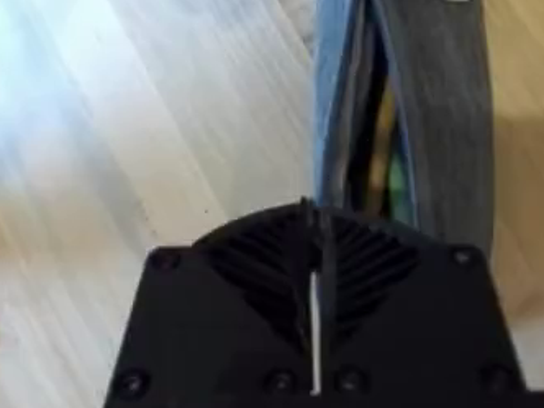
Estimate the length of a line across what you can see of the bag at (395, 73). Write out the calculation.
True size ≈ 8.1 cm
Edge pixels: (313, 73), (489, 73)
Size in pixels = 489 − 313 = 176 px
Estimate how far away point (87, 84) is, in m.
0.375
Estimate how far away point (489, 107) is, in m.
0.274
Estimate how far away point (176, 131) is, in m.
0.363
